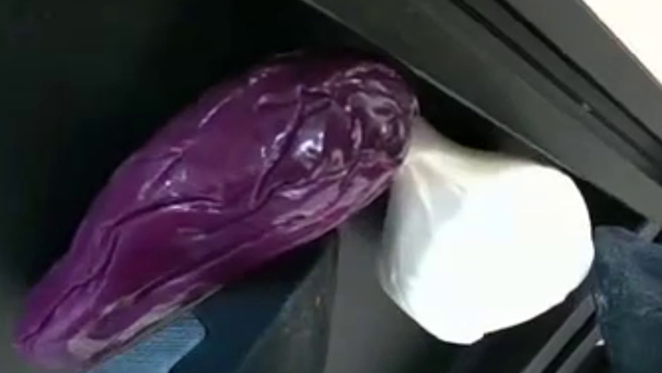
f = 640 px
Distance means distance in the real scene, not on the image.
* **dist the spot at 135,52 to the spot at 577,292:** 0.109 meters
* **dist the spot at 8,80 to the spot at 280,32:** 0.033 meters
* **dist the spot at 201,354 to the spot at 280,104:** 0.030 meters
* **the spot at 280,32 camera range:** 0.090 meters
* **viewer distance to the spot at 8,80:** 0.081 meters
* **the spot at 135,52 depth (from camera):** 0.085 meters
